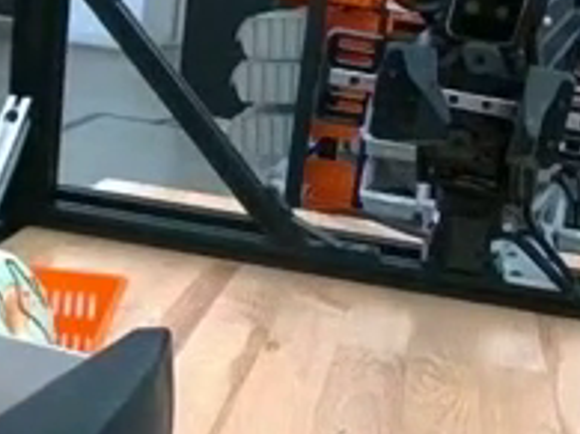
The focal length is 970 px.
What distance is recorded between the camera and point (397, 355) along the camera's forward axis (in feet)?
2.093

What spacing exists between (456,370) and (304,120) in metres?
2.206

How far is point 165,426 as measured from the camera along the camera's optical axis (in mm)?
100

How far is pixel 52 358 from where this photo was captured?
1.290ft

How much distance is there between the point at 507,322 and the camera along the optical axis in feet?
2.354

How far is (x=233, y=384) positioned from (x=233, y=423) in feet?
0.149

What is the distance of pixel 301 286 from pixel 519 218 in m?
0.185

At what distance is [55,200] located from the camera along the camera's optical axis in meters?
0.817

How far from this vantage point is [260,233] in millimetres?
808

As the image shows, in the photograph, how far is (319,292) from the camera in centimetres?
73.2

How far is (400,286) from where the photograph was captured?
0.764 m

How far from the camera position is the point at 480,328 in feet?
2.310

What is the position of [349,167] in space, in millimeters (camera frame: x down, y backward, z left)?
(-144, -2800, -171)

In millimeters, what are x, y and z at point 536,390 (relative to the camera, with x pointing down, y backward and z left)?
(109, -608, -155)

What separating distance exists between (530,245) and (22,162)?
416 millimetres

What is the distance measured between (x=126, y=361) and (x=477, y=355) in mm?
583

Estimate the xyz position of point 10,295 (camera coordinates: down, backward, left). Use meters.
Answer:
(0.040, -0.491, 0.143)
